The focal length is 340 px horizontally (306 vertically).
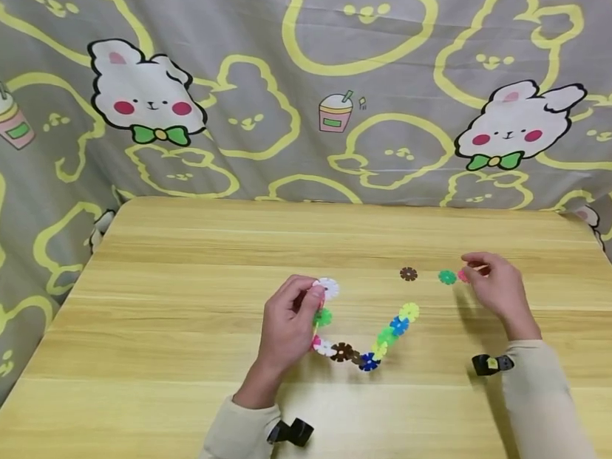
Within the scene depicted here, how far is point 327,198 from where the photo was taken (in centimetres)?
74.3

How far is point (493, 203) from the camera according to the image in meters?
0.707

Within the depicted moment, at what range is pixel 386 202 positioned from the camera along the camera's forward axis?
0.732 metres

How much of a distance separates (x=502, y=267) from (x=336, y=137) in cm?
35.9

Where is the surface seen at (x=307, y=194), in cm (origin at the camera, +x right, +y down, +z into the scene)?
(0.4, -8.4, 74.5)

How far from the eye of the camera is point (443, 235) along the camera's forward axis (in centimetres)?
68.2

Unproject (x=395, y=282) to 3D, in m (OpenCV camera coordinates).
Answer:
(0.163, 0.108, 0.612)

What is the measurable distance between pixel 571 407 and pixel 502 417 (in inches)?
5.16

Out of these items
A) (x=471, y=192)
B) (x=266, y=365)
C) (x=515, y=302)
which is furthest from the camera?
(x=471, y=192)

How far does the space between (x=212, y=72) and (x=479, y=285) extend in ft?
1.689

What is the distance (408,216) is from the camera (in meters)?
0.718

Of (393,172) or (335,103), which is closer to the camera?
(335,103)

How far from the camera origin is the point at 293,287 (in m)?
0.407

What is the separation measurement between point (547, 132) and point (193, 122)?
622 millimetres

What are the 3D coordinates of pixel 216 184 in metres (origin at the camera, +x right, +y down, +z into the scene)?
(-0.184, -0.103, 0.743)

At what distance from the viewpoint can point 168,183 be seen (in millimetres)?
749

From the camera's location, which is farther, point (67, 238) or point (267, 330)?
point (67, 238)

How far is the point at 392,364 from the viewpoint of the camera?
52.2 centimetres

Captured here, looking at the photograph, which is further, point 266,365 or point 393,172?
point 393,172

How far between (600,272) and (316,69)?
65.9 cm

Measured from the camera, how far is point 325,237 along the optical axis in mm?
682

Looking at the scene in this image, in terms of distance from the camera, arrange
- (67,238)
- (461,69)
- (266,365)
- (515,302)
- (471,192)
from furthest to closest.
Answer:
(471,192), (67,238), (461,69), (515,302), (266,365)

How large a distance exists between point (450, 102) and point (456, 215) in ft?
0.914
